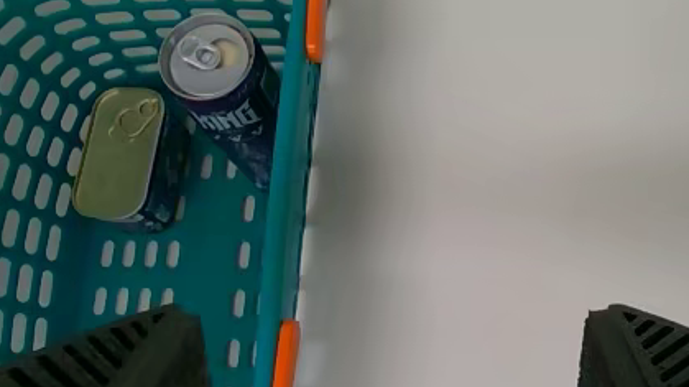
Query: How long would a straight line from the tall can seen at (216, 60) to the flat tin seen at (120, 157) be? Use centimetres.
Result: 15.1
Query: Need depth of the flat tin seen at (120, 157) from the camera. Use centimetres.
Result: 45.7
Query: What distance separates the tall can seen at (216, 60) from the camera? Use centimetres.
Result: 35.3
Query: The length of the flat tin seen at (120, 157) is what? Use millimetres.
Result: 101
